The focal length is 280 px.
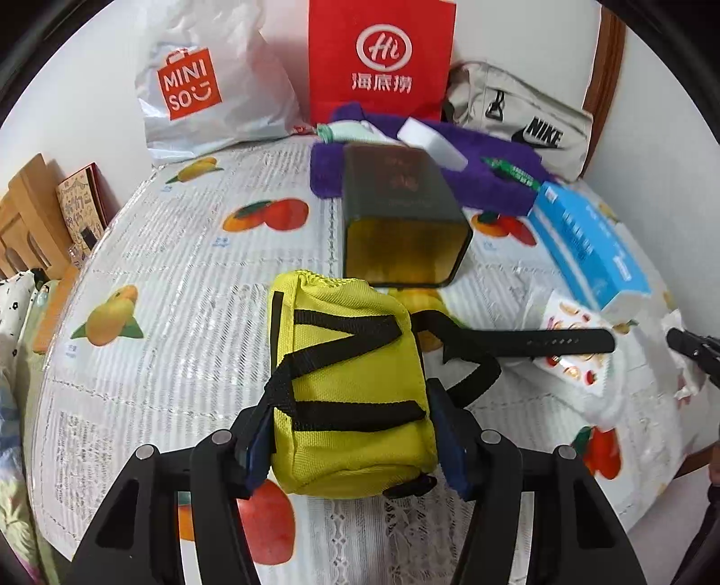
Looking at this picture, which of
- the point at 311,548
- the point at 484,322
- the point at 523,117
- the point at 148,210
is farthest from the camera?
the point at 523,117

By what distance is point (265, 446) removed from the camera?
0.266 ft

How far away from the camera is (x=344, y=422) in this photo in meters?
0.095

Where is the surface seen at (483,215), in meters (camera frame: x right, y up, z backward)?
(0.140, 0.106, -0.266)

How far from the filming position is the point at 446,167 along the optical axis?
10.79 inches

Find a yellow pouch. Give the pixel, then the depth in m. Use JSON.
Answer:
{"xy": [351, 382], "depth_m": 0.107}

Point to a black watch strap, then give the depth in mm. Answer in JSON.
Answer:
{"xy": [539, 342], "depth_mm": 152}

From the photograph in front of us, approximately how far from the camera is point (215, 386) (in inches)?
5.78

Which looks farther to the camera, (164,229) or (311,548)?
(164,229)

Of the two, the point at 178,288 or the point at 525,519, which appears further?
the point at 178,288

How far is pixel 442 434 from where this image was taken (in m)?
0.088

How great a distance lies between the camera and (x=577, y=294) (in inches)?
7.96

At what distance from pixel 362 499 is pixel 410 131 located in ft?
1.080

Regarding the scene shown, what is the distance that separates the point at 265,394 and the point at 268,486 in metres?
0.064

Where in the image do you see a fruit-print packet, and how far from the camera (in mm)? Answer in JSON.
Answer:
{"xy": [575, 361], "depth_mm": 137}

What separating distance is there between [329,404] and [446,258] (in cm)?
12.6

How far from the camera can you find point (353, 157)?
0.628 ft

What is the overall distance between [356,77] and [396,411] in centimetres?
45.7

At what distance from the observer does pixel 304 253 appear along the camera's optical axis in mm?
213

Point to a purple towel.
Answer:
[485, 171]

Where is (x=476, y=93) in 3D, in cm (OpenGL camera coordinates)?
(21.4, 38.6, -33.8)

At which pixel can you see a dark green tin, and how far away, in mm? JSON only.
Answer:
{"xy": [400, 225], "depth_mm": 152}
